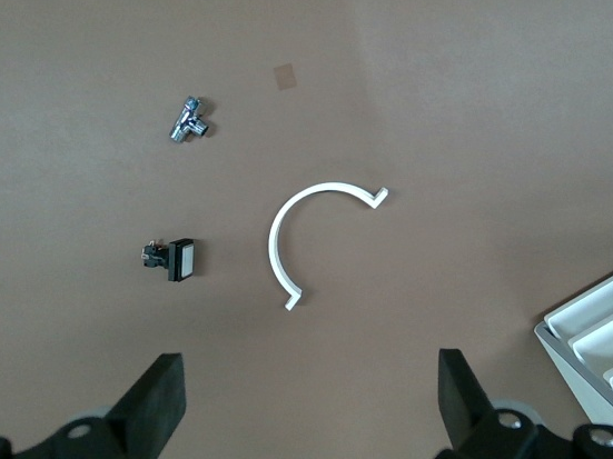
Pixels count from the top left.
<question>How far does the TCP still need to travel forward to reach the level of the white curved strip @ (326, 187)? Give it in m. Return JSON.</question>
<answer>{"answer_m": 0.384}</answer>
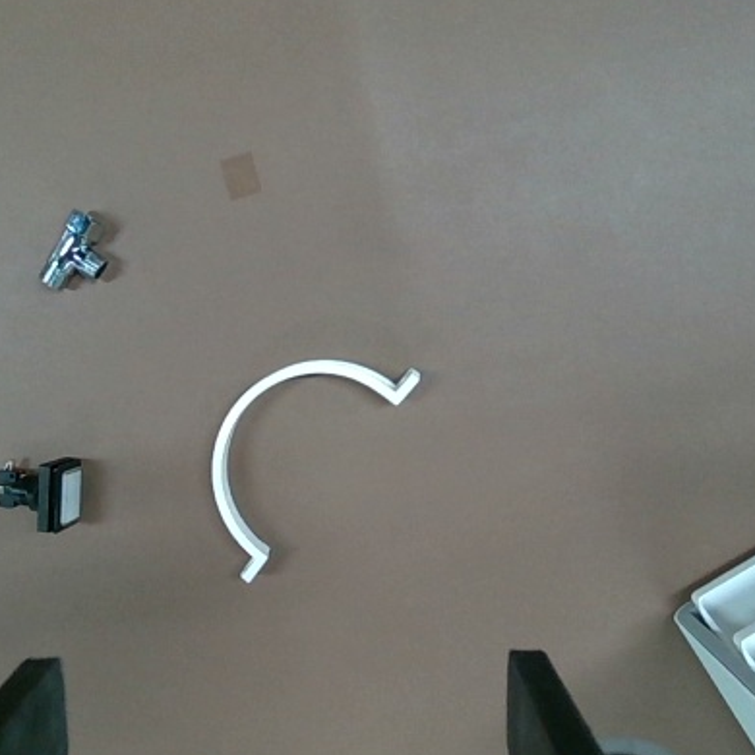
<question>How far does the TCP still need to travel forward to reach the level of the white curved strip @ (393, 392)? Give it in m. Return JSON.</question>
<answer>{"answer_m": 0.374}</answer>
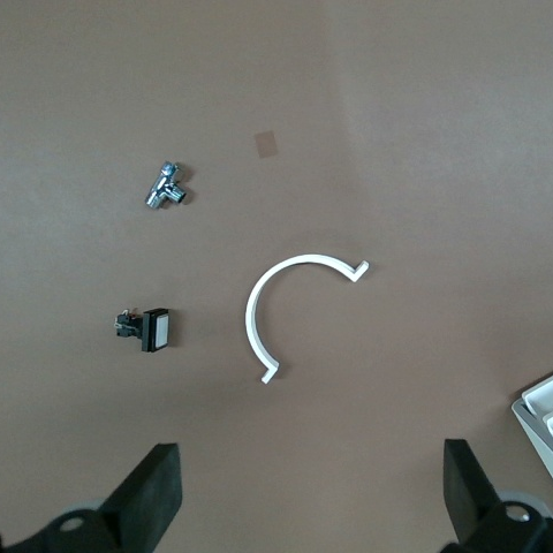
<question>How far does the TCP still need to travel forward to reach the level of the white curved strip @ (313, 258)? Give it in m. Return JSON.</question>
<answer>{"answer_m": 0.394}</answer>
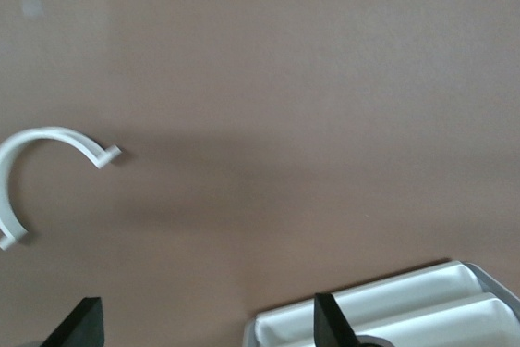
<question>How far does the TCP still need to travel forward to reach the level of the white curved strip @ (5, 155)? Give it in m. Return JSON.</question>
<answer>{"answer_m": 0.265}</answer>
